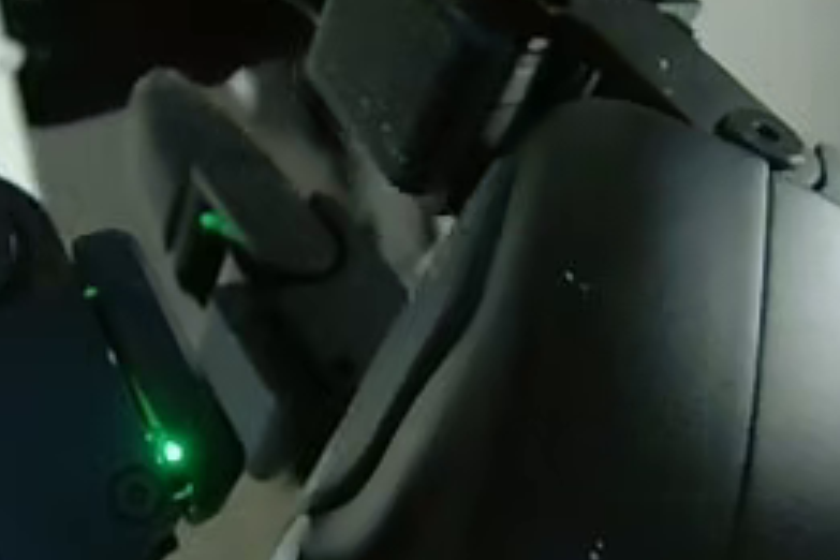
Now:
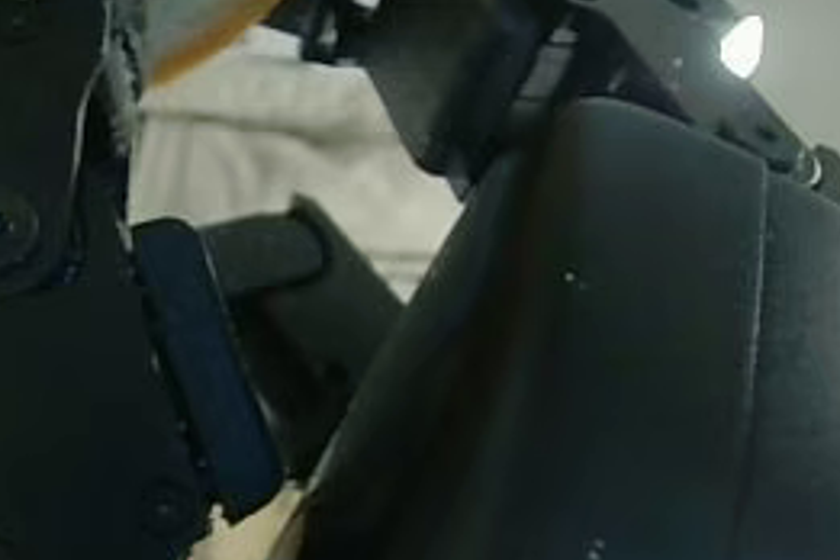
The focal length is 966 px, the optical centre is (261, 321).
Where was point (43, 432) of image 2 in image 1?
moved
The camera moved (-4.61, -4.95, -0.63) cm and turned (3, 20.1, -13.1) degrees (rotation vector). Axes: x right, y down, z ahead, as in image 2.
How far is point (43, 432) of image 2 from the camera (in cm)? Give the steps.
Match in image 1: it moved, so can't triangulate
Depth by eye: about 7.4 cm
